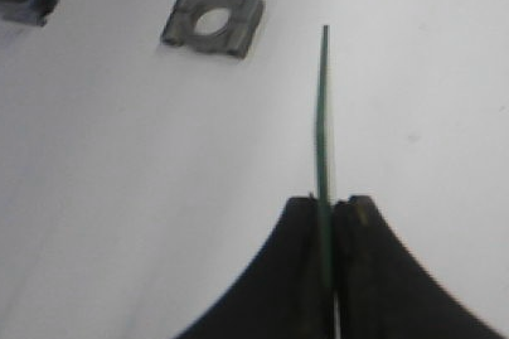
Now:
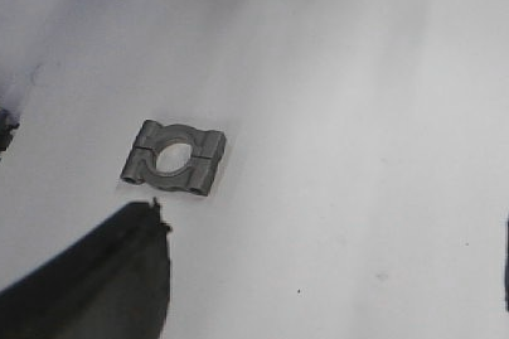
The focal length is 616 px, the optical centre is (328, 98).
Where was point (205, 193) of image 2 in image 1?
[243, 55]
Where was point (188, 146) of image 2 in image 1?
[226, 11]
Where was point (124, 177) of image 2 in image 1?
[164, 38]
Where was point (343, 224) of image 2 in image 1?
[377, 88]
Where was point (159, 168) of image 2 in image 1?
[198, 30]
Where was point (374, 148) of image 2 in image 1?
[413, 15]
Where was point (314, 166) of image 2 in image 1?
[351, 33]
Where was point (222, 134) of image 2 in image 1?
out of view
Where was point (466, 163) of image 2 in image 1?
[508, 31]
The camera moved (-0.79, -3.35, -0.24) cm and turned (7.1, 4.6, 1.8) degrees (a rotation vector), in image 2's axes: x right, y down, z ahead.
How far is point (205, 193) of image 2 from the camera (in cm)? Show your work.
In image 1: (243, 55)
Lens distortion: small
Corrected for the turn = (243, 55) rotated by (-7.1, -4.6, -1.8) degrees = (192, 135)
Shift in y = 135 - 193 = -58 px
Pixels from centre = 135 - 98 = 37 px
Depth = (focal length × move down - pixels from centre × move ahead) / shift = (616 × (-3.35) - 37 × (-0.24)) / (-58) = (-2063.6 - (-8.88)) / (-58) = -2054.72 / (-58) = 35.4 cm
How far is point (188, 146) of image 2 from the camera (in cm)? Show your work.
In image 1: (226, 11)
Lens distortion: small
Corrected for the turn = (226, 11) rotated by (-7.1, -4.6, -1.8) degrees = (174, 91)
Shift in y = 91 - 146 = -55 px
Pixels from centre = 91 - 98 = -7 px
Depth = (focal length × move down - pixels from centre × move ahead) / shift = (616 × (-3.35) - (-7) × (-0.24)) / (-55) = (-2063.6 - 1.68) / (-55) = -2065.28 / (-55) = 37.6 cm
